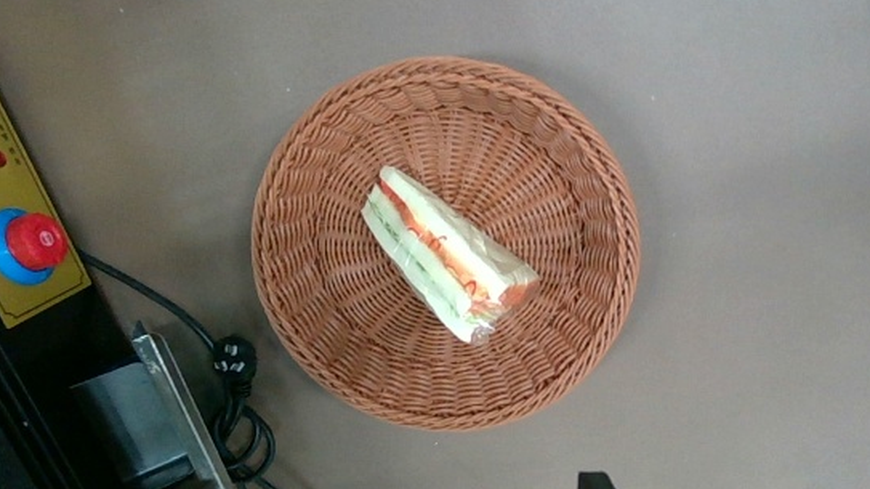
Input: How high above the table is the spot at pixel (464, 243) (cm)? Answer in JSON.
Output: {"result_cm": 9}
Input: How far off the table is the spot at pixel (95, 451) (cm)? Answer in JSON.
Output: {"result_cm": 9}
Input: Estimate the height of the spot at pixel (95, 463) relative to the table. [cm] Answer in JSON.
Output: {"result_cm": 9}
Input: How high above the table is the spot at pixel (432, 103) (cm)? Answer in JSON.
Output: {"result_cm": 2}
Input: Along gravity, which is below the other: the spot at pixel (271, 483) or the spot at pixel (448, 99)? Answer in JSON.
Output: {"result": "spot at pixel (271, 483)"}
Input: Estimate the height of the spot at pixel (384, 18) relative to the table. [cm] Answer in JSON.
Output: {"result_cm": 0}
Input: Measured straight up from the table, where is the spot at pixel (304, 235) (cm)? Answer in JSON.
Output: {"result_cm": 2}
